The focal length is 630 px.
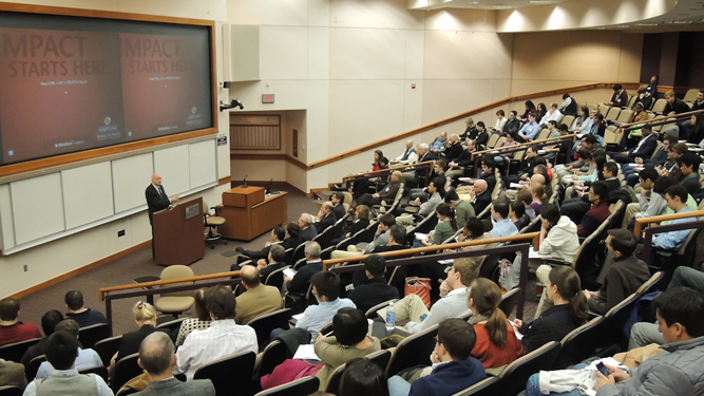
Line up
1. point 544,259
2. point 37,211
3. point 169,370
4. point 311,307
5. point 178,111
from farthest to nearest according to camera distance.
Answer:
point 178,111 > point 37,211 > point 544,259 > point 311,307 > point 169,370

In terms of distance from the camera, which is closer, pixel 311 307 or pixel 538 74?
pixel 311 307

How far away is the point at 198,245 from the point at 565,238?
5845 millimetres

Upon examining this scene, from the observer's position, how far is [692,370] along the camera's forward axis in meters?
2.51

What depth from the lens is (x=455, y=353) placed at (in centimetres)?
302

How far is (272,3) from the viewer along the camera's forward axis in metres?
13.0

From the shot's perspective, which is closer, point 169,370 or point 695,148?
point 169,370

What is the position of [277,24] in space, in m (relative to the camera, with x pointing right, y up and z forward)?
(-1.57, 3.63, 13.11)

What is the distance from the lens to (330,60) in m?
14.0

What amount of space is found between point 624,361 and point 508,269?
86.4 inches

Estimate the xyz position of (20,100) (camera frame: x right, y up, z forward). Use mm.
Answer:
(-4120, 1207, 7773)

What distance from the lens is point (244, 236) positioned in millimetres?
10469

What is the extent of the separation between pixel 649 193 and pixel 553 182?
1924 mm

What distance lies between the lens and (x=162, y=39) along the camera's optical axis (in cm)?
1006

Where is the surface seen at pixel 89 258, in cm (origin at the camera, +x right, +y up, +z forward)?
(-381, -87, 907)

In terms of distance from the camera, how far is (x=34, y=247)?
8133 mm

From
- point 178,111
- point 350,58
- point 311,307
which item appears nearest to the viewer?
point 311,307

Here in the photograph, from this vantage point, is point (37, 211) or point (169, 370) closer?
point (169, 370)

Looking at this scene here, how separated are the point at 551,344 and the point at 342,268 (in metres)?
2.24

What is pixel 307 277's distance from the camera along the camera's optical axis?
5.71 metres

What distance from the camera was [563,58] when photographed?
16094 mm

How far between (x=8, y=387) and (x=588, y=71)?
15.2 metres

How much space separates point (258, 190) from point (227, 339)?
6.82 m
